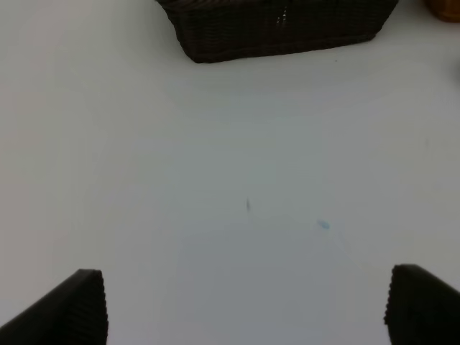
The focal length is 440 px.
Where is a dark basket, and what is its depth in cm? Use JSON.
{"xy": [216, 30], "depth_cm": 48.1}
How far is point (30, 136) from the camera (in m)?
0.46
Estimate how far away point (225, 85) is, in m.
0.51
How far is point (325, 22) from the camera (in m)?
0.51
